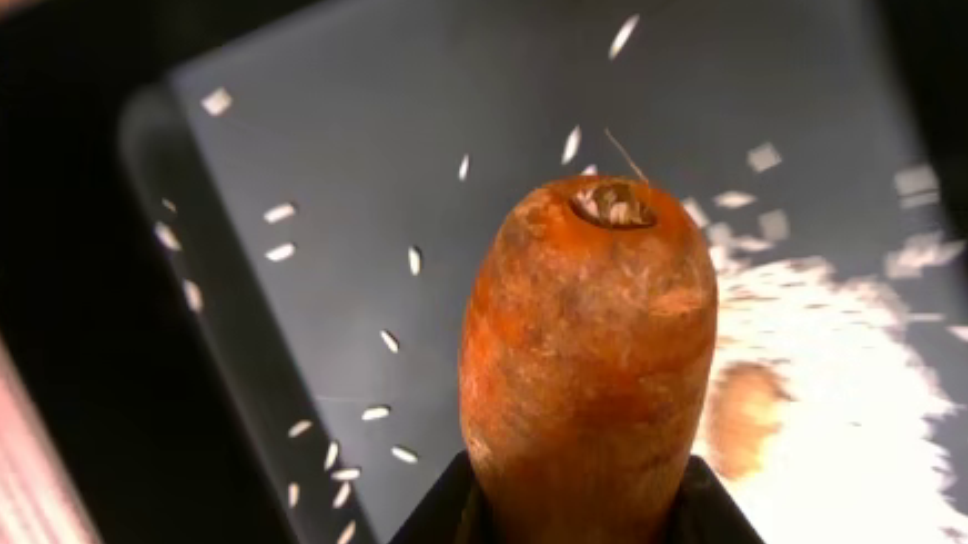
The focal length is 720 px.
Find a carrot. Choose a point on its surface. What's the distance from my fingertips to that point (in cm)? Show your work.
Where the fingertips would meet: at (571, 491), depth ≈ 9.5 cm
Carrot: at (589, 320), depth ≈ 6.9 cm
Forward = object depth − fingertip depth = 6.9 − 9.5 = -2.6 cm
Right of the fingertips ≈ 0.2 cm
Down from the fingertips ≈ -2.6 cm
Straight-line distance = √(forward² + right² + down²) = √((-2.6)² + 0.2² + (-2.6)²) = 3.7 cm
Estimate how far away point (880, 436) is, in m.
0.159
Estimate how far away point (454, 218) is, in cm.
16.0
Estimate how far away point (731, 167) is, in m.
0.155
